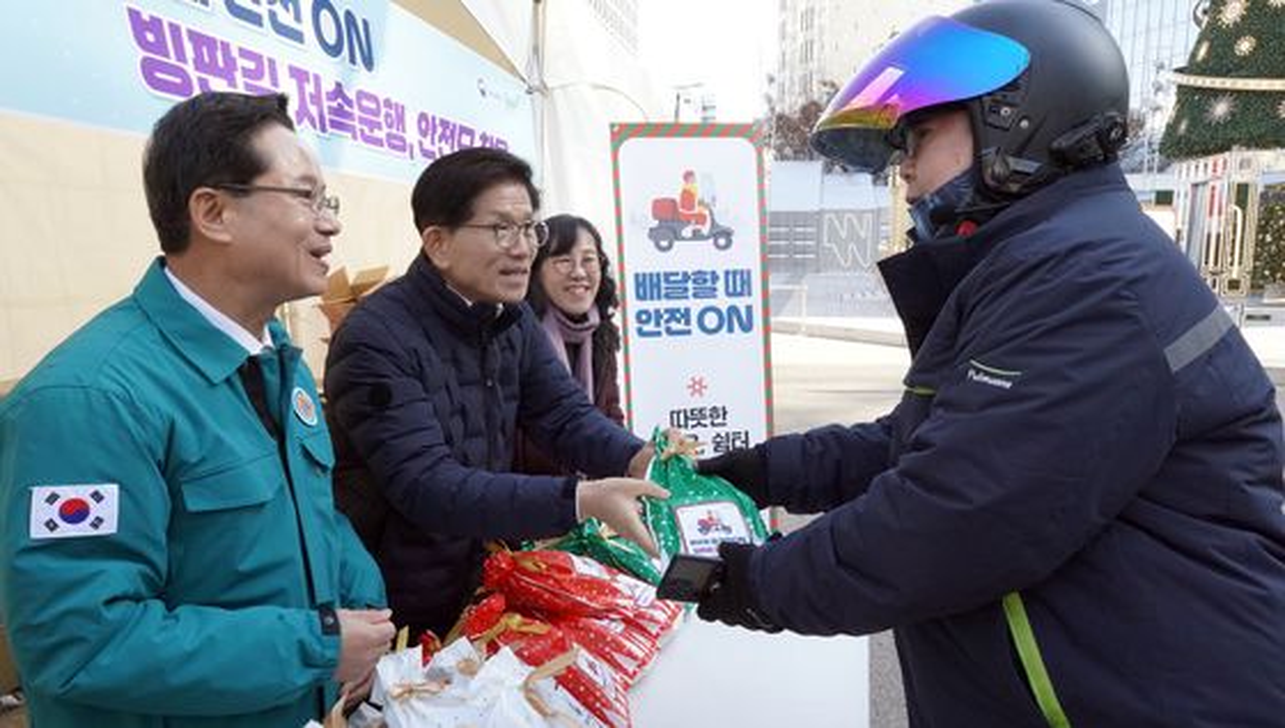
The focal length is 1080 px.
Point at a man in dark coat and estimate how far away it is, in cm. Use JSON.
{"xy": [464, 398], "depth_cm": 160.9}
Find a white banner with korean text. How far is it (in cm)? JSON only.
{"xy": [694, 281], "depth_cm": 350.7}
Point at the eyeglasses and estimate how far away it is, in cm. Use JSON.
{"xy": [294, 191], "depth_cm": 126.0}
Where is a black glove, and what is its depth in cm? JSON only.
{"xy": [733, 591], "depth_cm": 119.4}
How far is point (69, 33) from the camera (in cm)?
176.6
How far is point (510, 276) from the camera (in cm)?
167.2
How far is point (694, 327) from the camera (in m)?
3.512
